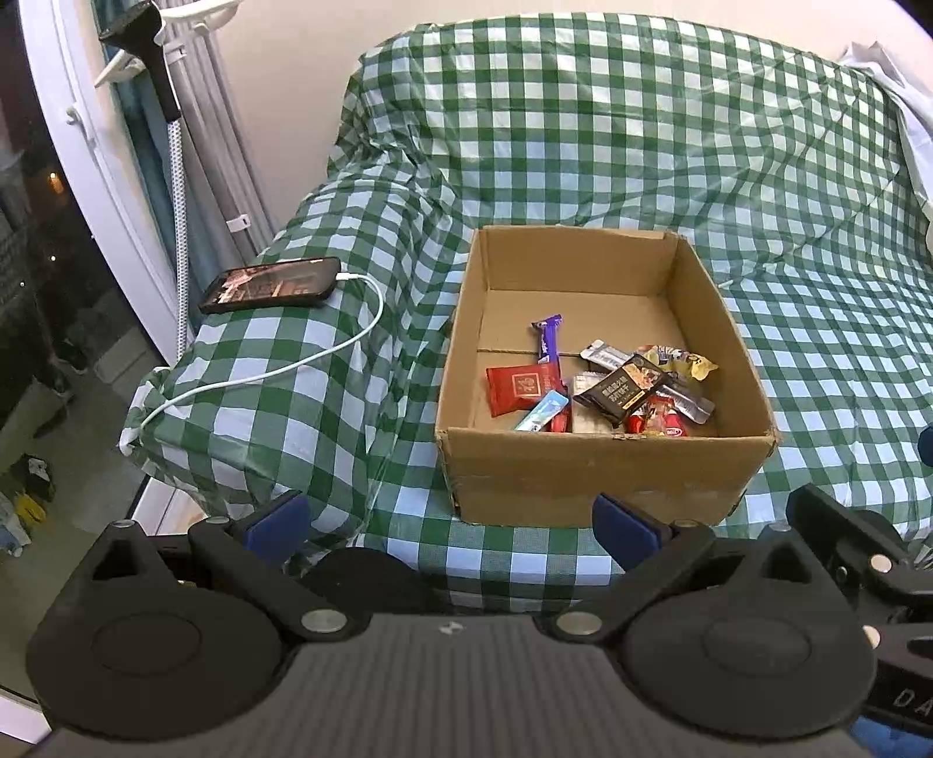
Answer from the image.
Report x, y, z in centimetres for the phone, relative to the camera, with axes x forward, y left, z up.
(42.9, 17.4, 11.3)

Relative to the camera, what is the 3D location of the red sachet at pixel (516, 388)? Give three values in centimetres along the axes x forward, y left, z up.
(44.9, -6.5, 0.1)

